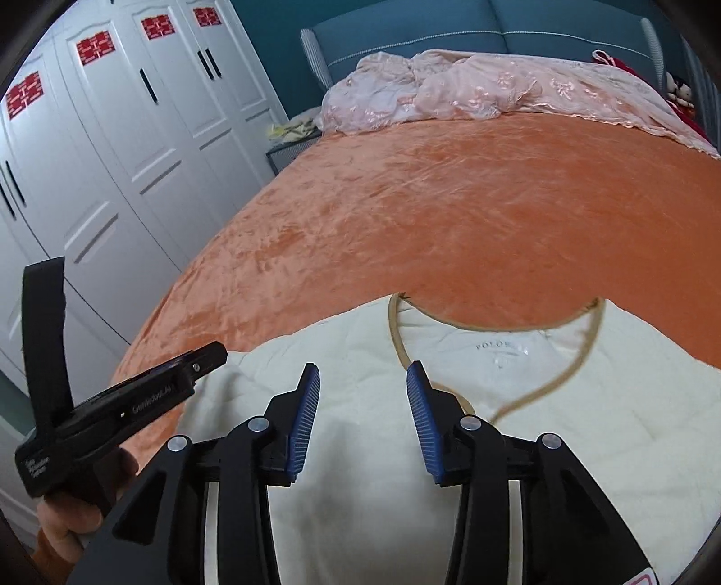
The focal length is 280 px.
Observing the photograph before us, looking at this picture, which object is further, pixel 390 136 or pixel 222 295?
pixel 390 136

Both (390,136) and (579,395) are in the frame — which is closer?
(579,395)

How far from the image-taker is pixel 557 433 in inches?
5.02

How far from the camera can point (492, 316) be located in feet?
0.747

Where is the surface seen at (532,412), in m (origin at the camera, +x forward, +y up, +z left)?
(0.145, -0.071, -0.110)

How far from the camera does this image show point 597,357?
0.456 ft

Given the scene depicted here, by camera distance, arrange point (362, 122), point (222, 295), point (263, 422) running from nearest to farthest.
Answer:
point (263, 422), point (222, 295), point (362, 122)

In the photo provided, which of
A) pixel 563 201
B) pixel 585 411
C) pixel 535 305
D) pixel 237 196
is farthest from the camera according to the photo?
pixel 237 196

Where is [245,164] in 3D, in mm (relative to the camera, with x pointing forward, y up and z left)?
(1353, 773, 650)

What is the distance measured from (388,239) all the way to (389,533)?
0.320 m

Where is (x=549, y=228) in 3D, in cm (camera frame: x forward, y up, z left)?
(27.2, 8.7, -22.5)

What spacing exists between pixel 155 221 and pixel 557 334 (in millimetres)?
1313

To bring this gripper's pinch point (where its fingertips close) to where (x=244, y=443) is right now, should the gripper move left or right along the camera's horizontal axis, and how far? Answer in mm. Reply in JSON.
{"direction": "left", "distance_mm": 34}

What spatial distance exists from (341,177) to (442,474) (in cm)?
62.3

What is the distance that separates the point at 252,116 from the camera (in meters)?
1.326

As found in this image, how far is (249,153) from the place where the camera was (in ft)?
4.450

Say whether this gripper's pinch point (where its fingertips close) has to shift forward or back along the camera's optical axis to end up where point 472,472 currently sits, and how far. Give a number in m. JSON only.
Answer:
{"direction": "back", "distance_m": 0.073}

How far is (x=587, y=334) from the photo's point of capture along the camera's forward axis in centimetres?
15.8

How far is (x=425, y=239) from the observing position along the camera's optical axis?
33.2 centimetres

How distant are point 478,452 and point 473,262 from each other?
0.248 metres

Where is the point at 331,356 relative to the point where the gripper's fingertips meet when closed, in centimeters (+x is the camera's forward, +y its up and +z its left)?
(8.8, -0.6, 2.4)

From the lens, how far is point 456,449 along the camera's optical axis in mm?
69

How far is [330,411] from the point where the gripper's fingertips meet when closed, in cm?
8.1

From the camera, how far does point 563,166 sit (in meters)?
0.355

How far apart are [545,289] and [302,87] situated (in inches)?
70.97

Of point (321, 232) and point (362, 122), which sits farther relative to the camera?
point (362, 122)

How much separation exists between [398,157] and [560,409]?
0.586 meters
